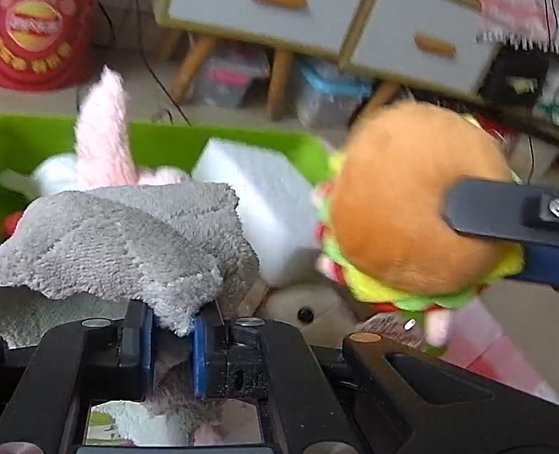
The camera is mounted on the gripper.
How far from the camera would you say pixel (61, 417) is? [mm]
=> around 67 mm
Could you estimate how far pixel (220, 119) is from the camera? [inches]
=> around 43.5 in
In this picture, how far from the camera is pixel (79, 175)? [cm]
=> around 27.3 cm
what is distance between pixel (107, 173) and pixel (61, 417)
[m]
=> around 0.210 m
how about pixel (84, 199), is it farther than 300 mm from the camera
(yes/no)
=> no
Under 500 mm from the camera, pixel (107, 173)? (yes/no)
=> yes
